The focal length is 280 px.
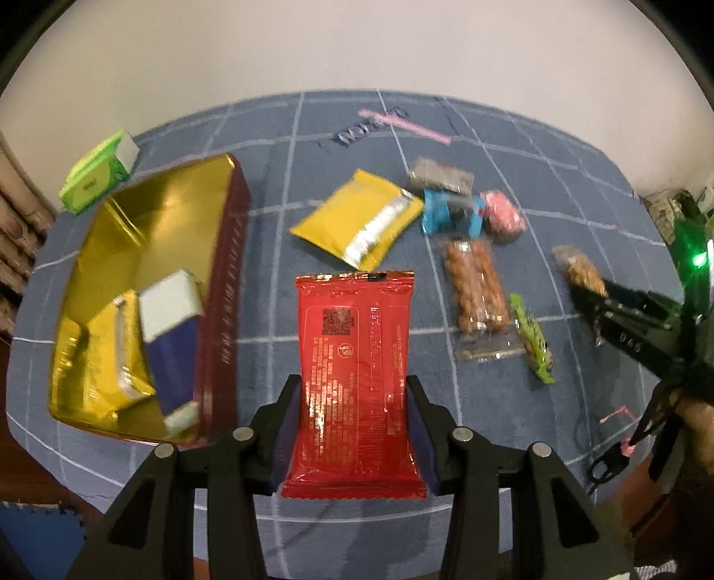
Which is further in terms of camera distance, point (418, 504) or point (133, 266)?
point (133, 266)

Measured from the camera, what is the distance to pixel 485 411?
16.4 cm

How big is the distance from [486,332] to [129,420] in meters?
0.286

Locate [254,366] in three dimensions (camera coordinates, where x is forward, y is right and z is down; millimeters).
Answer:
(177, -67, 40)

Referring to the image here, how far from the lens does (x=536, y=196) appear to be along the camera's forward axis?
10.12 inches

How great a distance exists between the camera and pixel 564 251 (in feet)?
0.715

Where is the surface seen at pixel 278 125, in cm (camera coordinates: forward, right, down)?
(30.0, -10.0, -24.6)

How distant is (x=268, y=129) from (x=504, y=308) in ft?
1.135

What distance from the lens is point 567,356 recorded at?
179 mm

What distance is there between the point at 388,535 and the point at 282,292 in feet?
0.612

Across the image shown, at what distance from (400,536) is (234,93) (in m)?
0.606

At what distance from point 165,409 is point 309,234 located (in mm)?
166

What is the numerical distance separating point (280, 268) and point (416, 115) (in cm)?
30.8

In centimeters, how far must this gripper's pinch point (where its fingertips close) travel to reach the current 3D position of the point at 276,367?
6.9

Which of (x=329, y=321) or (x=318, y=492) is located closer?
(x=318, y=492)

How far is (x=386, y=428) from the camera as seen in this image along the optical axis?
10.4 cm

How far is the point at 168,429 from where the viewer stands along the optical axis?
0.143 metres

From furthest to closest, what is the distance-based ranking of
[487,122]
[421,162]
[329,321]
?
[487,122]
[421,162]
[329,321]

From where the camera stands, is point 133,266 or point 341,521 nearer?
point 341,521

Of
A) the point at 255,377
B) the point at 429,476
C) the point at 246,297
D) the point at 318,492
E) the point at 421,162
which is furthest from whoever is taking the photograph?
the point at 421,162

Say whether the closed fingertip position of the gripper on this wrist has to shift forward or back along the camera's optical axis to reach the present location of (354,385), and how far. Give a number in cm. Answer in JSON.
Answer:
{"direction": "back", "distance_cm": 1.8}

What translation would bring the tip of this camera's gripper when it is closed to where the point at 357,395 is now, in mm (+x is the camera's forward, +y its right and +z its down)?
(-20, 2, 1)

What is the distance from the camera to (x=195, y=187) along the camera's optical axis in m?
0.225

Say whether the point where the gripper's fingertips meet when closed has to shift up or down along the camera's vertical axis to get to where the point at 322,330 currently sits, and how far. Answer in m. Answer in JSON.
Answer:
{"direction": "up", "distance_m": 0.024}

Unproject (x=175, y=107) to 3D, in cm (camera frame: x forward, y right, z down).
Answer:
(32.5, -33.0, -37.2)

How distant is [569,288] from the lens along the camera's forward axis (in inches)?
8.11

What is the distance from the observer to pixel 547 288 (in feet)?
0.673
